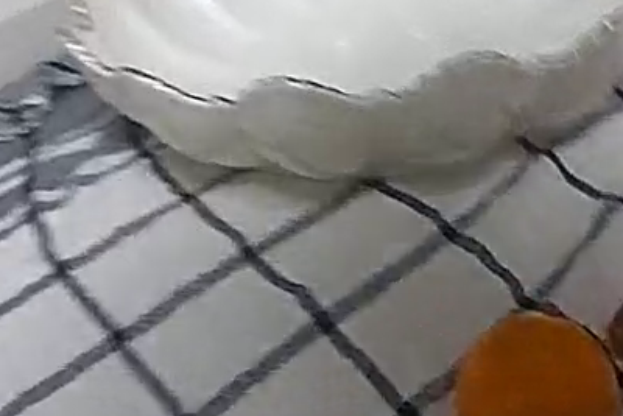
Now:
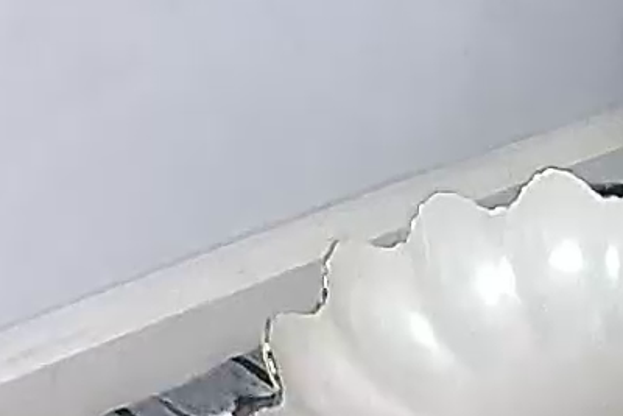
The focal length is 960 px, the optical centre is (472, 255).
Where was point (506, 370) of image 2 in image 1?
[284, 21]
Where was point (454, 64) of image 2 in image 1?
out of view
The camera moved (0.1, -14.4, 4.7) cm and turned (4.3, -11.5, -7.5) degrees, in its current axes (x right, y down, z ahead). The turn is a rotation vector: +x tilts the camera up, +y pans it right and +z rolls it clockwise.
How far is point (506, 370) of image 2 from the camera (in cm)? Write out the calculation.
Match in image 1: (284, 21)
Lens distortion: too large to triangulate
Depth by eye ≈ 46.4 cm
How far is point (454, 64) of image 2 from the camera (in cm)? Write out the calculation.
Match in image 1: out of view, so can't triangulate
Depth by eye ≈ 51.1 cm
